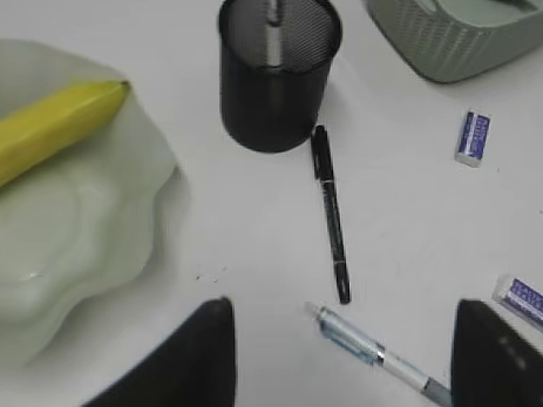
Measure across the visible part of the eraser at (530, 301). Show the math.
Real size ≈ 1.9 cm
Edges: (521, 316), (537, 292)
Apparent size = √((537 − 521)² + (316 − 292)²) = 29 px
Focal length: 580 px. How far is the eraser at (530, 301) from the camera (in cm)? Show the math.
Depth = focal length × real size ÷ apparent size = 580 × 1.9 ÷ 29 = 38.0 cm
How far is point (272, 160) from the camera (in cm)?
42.9
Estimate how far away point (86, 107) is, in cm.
36.6
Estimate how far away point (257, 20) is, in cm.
37.6
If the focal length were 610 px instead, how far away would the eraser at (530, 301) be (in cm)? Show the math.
Depth = focal length × real size ÷ apparent size = 610 × 1.9 ÷ 29 = 40.0 cm
